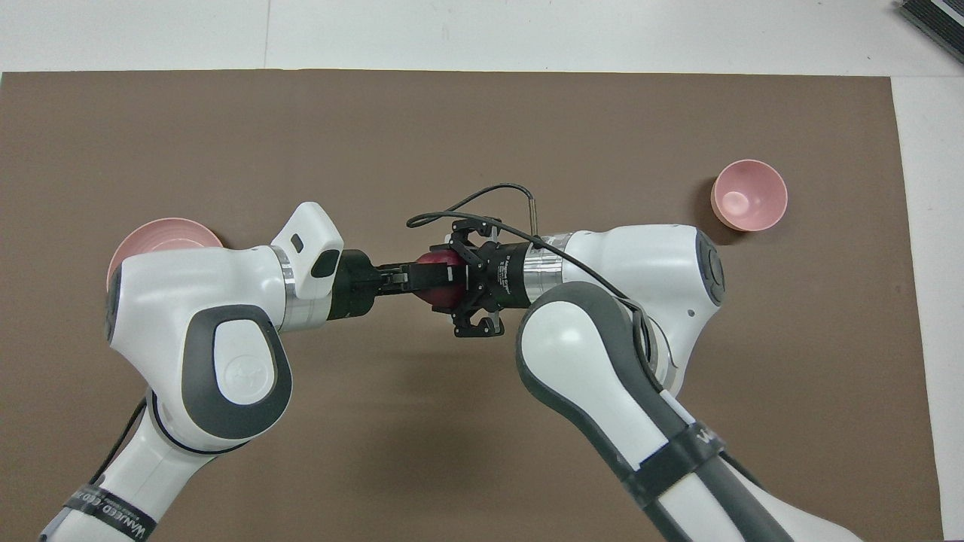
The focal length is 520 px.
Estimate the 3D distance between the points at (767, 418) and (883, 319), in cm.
27.0
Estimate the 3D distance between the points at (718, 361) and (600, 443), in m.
0.583
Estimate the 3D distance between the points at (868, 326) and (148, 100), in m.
1.317
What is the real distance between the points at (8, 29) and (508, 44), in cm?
91.3
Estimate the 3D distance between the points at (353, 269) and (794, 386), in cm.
75.4
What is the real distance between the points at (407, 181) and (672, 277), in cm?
56.7
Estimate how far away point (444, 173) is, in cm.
90.2
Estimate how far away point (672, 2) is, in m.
0.960
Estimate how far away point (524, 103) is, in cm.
92.6
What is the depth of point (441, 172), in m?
0.902
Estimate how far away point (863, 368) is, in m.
0.859
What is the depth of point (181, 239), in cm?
87.4
